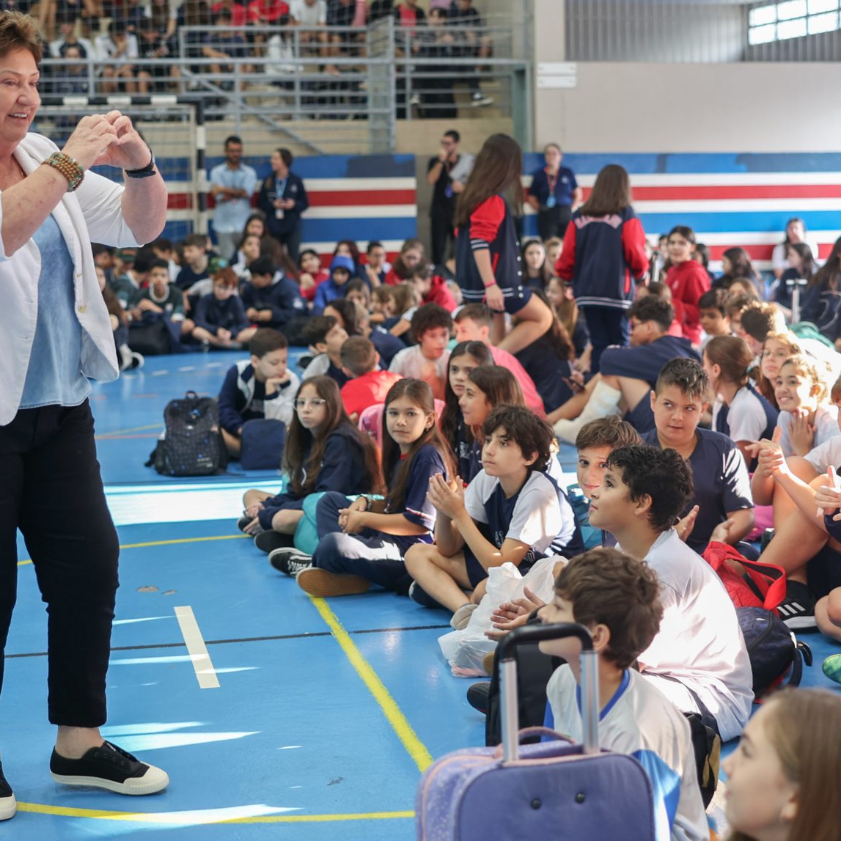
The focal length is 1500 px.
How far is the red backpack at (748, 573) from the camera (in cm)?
516.0
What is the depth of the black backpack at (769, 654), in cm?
456.2
